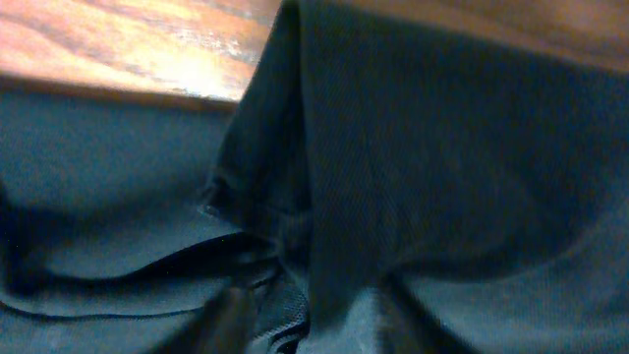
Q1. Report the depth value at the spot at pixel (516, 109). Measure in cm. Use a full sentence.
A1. The z-distance from the camera to the spot at pixel (516, 109) is 12.8 centimeters.

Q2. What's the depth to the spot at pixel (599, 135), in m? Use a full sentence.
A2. From where the picture was taken, the spot at pixel (599, 135) is about 0.130 meters away.

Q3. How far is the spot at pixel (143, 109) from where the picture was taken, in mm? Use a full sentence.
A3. From the lens, the spot at pixel (143, 109) is about 117 millimeters away.

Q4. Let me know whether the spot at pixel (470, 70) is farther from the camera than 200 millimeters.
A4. No

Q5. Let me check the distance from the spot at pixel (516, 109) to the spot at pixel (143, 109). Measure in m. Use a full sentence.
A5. Between the spot at pixel (516, 109) and the spot at pixel (143, 109), the distance is 0.145 meters.

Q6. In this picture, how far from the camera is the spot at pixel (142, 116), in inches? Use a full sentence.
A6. The spot at pixel (142, 116) has a depth from the camera of 4.6 inches.

